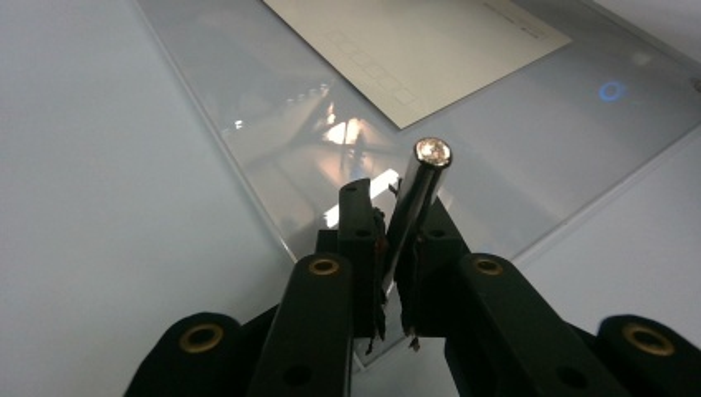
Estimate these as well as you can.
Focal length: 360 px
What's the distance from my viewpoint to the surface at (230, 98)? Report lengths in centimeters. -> Looks like 21.5 centimeters.
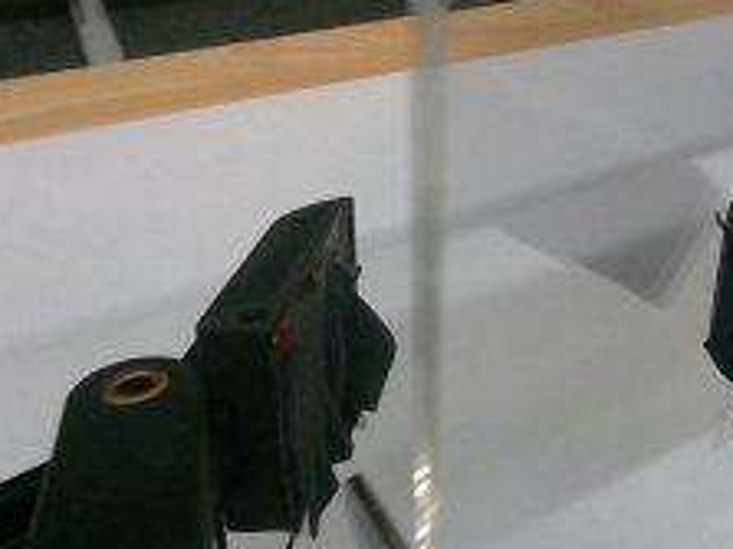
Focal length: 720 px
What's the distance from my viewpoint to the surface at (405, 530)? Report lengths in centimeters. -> Looks like 19.5 centimeters.
